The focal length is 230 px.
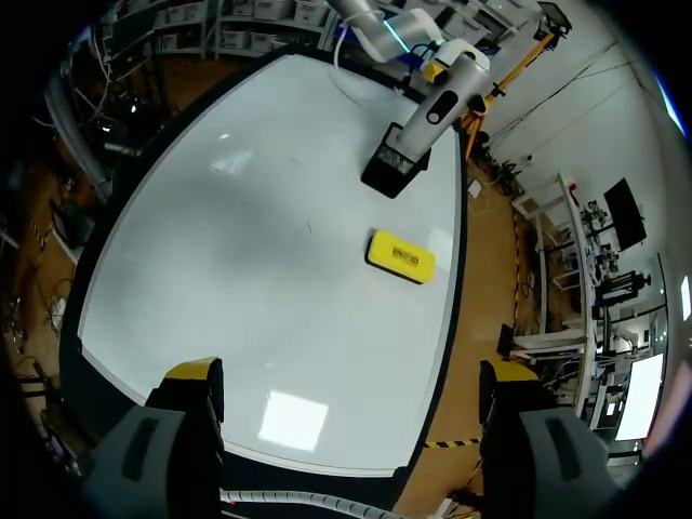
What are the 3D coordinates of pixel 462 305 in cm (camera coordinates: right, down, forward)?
(74.2, 27.4, 138.8)

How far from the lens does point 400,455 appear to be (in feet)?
0.874

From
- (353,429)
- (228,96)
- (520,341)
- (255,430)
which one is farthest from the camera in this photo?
(520,341)

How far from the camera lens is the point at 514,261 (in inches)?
68.68

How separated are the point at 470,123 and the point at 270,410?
6.719 feet

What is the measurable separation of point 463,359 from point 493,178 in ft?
6.236

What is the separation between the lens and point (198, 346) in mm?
229

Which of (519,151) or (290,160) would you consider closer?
(290,160)

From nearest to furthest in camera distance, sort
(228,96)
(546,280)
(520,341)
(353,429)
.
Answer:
1. (353,429)
2. (228,96)
3. (520,341)
4. (546,280)

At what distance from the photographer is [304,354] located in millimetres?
274

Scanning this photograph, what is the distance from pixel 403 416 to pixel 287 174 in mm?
425

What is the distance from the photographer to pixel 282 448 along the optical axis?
0.223 m

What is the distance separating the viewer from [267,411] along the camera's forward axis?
23.5 centimetres

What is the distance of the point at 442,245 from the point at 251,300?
1.106 feet

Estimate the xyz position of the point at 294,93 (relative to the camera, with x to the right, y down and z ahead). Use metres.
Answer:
(-0.130, -0.389, 0.400)

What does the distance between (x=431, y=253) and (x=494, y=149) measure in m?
2.607

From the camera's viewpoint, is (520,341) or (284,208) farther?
(520,341)

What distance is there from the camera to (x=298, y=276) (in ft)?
0.987

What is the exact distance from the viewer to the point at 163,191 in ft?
0.846

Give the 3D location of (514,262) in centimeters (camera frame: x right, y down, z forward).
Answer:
(151.8, -2.2, 174.1)

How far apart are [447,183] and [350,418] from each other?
0.497 metres

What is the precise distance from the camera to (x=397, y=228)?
37.7 cm

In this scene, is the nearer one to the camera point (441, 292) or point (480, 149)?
point (441, 292)
